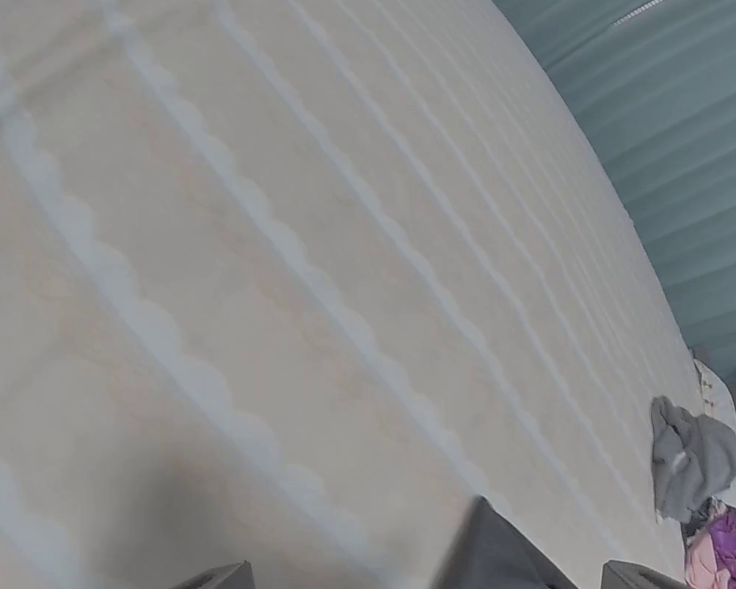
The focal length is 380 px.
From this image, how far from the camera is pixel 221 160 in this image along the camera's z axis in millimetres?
189

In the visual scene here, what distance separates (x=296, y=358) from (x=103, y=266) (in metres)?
0.086

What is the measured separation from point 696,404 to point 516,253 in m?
1.012

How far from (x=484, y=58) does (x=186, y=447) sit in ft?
2.294

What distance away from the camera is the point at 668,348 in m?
0.755

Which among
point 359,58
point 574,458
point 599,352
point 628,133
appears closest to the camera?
point 574,458

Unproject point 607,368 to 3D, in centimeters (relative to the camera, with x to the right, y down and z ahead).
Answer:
(29.4, 8.0, 40.3)

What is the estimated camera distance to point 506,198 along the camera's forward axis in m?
0.384

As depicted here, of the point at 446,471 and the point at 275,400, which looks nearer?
the point at 275,400

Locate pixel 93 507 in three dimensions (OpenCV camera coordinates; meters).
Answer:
(-0.092, 0.061, 0.097)

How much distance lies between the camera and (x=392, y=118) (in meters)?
0.304

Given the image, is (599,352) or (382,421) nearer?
(382,421)

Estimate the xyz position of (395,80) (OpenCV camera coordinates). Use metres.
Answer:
(0.020, -0.196, 0.337)

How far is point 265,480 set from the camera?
0.134 metres

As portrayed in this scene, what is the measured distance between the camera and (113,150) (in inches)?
6.14

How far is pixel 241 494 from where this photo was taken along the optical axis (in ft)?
0.416

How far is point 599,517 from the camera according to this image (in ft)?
0.886

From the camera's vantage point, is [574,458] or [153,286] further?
[574,458]

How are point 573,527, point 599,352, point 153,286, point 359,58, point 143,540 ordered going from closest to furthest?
point 143,540 → point 153,286 → point 573,527 → point 359,58 → point 599,352

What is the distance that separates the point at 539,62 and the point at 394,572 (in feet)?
5.407

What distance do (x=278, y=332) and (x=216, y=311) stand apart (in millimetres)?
28

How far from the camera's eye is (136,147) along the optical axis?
0.535 ft

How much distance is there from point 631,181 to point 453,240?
1403 mm
